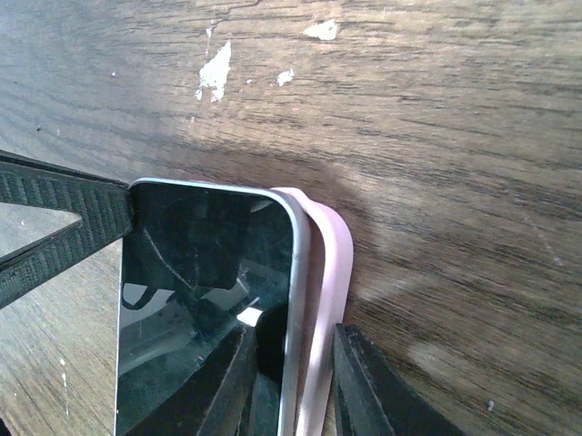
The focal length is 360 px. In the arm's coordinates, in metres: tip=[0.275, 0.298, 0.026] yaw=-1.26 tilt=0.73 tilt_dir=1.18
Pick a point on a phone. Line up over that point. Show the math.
Phone: at (215, 254)
Going straight down, the gripper lands at: (295, 345)
Gap right in the picture ≈ -0.022 m
Gap up in the picture ≈ 0.024 m
Picture right, in the arm's axes = (cos(yaw), sin(yaw)) = (cos(-1.26), sin(-1.26)) = (0.306, -0.952)
Picture up, in the arm's axes = (-sin(yaw), cos(yaw)) = (0.952, 0.306)
Move = gap right * picture right + gap up * picture up = -0.022 * (0.306, -0.952) + 0.024 * (0.952, 0.306) = (0.016, 0.028) m
New position = tip + move = (0.275, 0.298) + (0.016, 0.028) = (0.291, 0.326) m
Distance to move = sqrt(0.016^2 + 0.028^2) = 0.032 m
Already lined up (within 0.02 m)? 0.032 >= 0.02, so no
